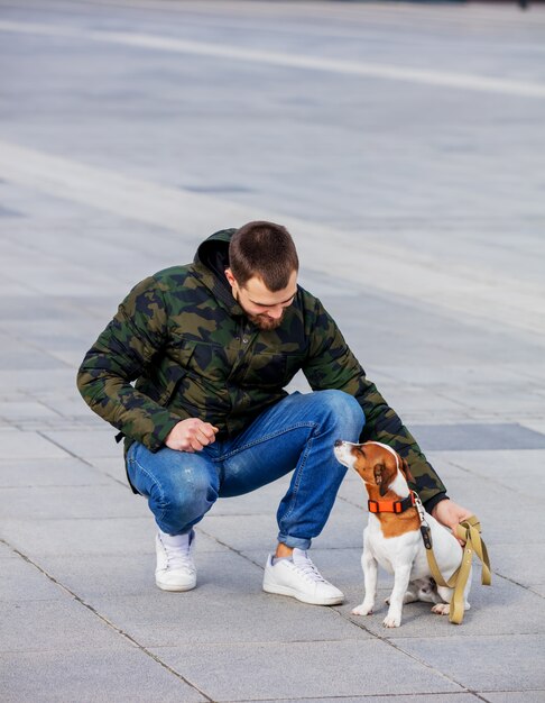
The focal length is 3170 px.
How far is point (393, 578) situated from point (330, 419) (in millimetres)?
918

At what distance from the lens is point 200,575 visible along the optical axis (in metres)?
10.8

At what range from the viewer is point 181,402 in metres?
10.3

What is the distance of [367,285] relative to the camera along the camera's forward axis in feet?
76.4

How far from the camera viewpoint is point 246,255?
381 inches

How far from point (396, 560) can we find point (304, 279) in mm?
13967

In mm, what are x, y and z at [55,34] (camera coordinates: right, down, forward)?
(-5273, -7698, 77046)

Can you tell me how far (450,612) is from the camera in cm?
997

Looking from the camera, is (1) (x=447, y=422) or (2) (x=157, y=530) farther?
(1) (x=447, y=422)

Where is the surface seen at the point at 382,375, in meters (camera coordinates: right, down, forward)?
(0.62, 0.13, 17.67)

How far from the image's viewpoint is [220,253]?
33.8 feet

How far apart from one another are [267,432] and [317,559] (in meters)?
1.00

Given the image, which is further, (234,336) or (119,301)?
(119,301)

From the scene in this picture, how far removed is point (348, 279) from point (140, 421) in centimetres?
1394

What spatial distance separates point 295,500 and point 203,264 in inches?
32.9

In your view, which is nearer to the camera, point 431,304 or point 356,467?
point 356,467

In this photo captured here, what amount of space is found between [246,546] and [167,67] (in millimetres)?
51270

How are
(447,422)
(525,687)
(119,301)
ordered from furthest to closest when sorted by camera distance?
(119,301), (447,422), (525,687)

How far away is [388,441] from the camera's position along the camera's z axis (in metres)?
10.3

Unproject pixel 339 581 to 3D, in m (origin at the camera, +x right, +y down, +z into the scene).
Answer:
(0.23, 0.78, 10.83)

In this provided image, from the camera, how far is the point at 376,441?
33.5 ft

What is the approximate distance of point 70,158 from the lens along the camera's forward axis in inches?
1462

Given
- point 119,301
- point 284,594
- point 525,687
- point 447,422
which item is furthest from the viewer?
point 119,301
